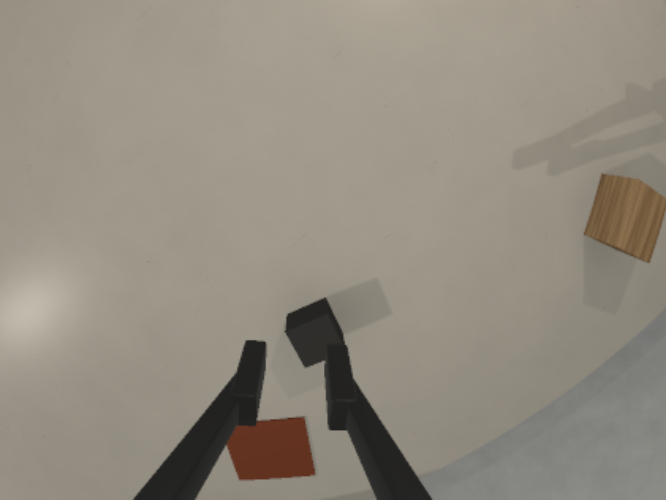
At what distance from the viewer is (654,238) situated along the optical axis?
0.257m

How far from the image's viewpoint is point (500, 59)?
26.4cm

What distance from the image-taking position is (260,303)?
0.298 metres

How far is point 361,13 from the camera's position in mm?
250

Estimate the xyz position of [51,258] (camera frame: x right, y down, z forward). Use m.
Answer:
(-0.247, 0.006, 0.275)

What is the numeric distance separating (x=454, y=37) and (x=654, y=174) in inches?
9.98

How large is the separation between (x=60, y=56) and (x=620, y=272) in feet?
1.824

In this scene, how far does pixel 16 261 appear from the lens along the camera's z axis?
0.894 feet

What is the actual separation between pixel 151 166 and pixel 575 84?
36.1 cm

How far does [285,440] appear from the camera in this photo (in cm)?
33.2

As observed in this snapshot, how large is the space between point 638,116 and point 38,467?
2.616 ft

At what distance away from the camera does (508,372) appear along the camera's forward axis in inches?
13.13

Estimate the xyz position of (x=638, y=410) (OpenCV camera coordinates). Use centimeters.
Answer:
(54.8, 27.1, 48.9)

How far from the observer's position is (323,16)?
24.8 centimetres
